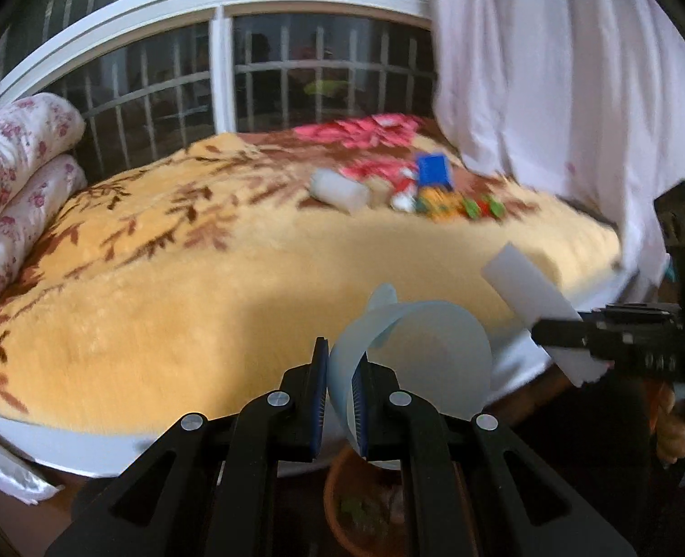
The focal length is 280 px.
distance from the blue box seen at (434, 168) to the yellow floral blanket seen at (180, 266) - 34 cm
the white curtain seen at (543, 89) depth estimate - 44 cm
depth reading for the yellow floral blanket seen at (180, 266) - 24 cm
foreground pick, the surface at (166, 384) vs the white bottle seen at (339, 191) - The surface at (166, 384)
the red-and-white tube seen at (402, 193) distance from the white curtain seen at (543, 89) - 57 cm
